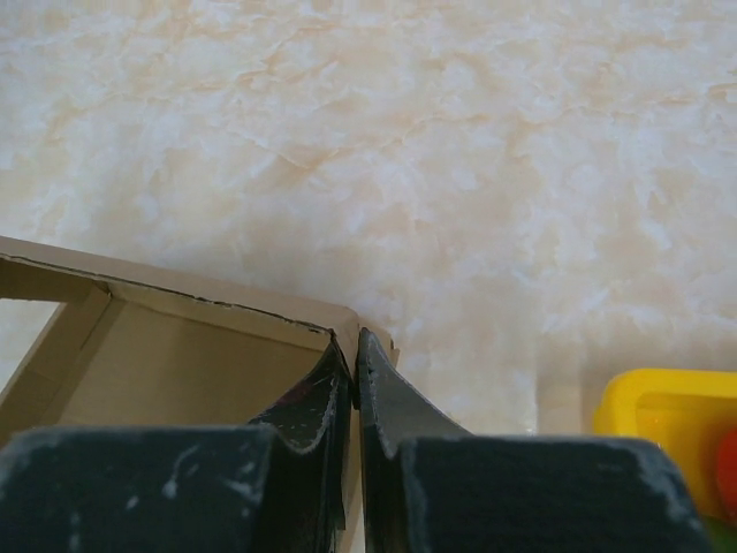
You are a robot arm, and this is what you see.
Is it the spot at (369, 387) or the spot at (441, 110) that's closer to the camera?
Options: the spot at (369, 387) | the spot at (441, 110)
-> the spot at (369, 387)
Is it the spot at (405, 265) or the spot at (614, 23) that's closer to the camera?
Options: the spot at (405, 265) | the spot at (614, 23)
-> the spot at (405, 265)
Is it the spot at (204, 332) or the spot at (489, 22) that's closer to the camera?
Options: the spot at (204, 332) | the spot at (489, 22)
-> the spot at (204, 332)
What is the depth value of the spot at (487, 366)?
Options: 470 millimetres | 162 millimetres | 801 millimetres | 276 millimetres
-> 276 millimetres
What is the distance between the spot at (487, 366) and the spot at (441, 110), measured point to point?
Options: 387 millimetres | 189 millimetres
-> 189 millimetres
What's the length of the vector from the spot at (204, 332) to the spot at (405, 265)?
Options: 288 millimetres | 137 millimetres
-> 137 millimetres
